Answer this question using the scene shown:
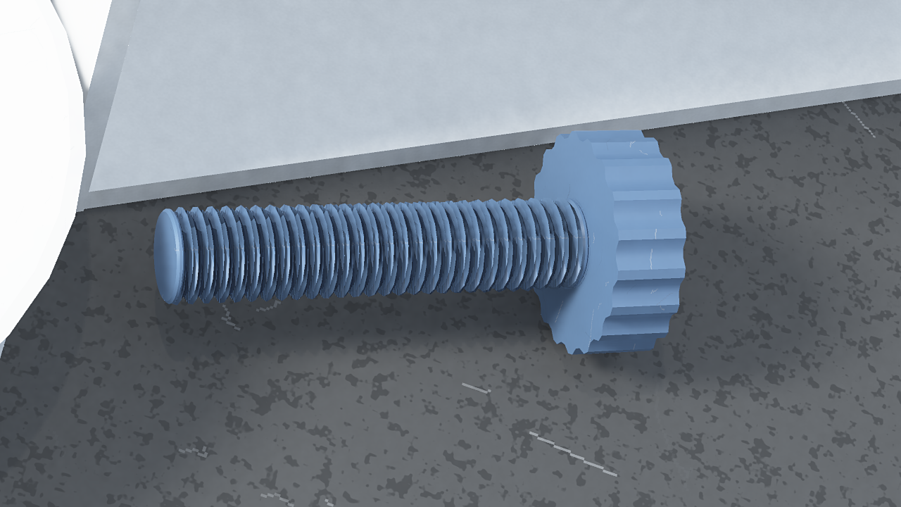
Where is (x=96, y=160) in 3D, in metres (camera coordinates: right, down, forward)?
(-0.074, -0.019, 0.536)

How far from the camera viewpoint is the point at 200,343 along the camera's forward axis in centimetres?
53.8

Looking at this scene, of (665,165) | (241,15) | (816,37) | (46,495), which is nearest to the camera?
(46,495)

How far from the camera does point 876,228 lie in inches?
24.09

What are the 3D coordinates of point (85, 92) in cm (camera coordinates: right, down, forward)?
(-7.3, -3.2, 51.7)

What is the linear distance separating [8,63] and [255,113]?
0.215ft

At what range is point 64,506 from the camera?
506mm

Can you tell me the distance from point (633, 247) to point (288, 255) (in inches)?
2.81

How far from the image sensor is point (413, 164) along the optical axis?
0.58m

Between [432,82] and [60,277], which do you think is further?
[432,82]

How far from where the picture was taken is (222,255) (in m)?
0.52

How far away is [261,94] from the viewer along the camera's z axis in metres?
0.57

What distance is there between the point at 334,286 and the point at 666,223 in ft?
0.23

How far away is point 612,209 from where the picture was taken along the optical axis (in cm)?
53.1

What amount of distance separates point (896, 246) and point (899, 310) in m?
0.02

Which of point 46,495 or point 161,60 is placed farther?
point 161,60

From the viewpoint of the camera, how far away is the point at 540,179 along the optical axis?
565mm
